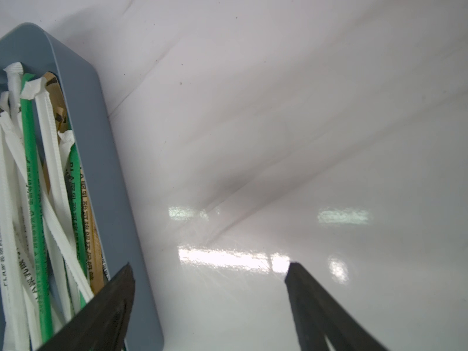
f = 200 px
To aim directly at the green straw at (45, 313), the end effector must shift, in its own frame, down.
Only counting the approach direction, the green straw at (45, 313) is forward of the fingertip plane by 1.0 in.
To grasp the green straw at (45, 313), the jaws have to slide left.
